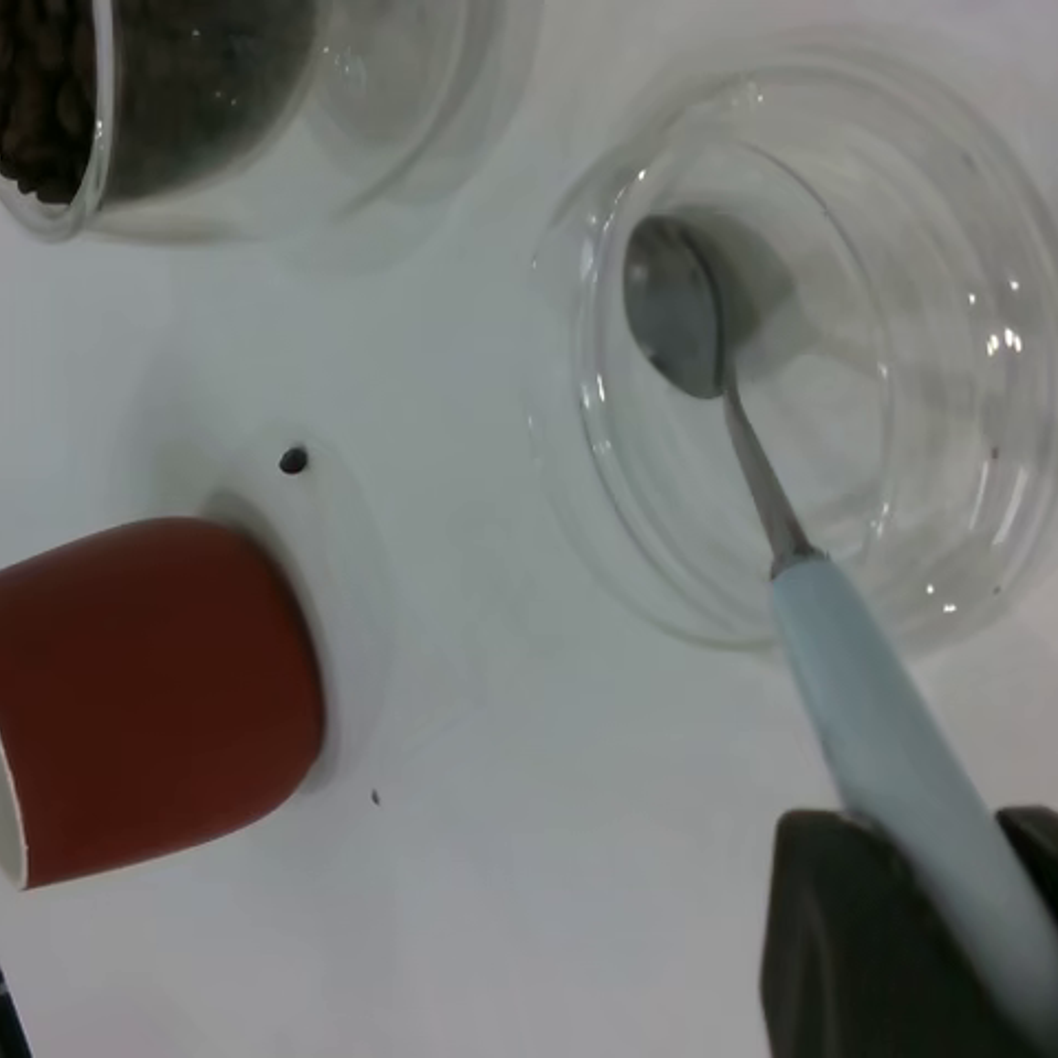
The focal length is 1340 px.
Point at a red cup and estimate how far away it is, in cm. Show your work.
Location: (126, 677)
Edge pixels: (79, 543), (181, 850)
Apparent size = √((181 - 79)² + (850 - 543)²) = 324 px
Physical size ≈ 8.7 cm
Depth = focal length × physical size / apparent size = 1340 × 8.7 / 324 = 36.0 cm
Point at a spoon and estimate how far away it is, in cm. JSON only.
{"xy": [895, 770], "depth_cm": 12.3}
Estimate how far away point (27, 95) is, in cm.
23.6
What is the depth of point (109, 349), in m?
0.441
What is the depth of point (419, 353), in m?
0.282
